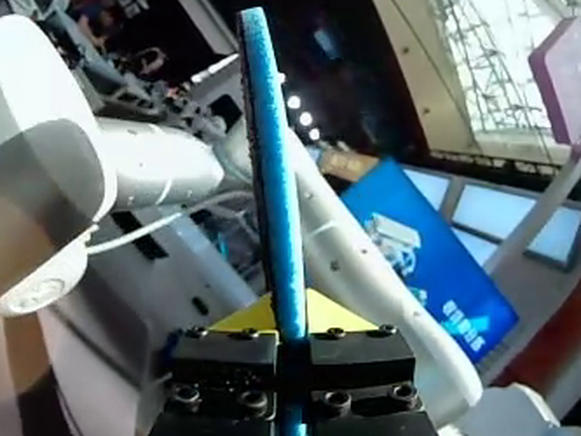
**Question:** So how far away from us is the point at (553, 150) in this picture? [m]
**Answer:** 3.758

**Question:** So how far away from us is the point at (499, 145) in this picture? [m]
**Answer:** 4.569

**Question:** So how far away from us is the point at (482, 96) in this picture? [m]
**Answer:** 4.575

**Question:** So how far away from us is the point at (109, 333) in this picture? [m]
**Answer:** 0.802

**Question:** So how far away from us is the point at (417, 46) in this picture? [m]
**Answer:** 4.760

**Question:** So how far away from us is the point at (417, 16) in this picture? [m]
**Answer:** 4.546

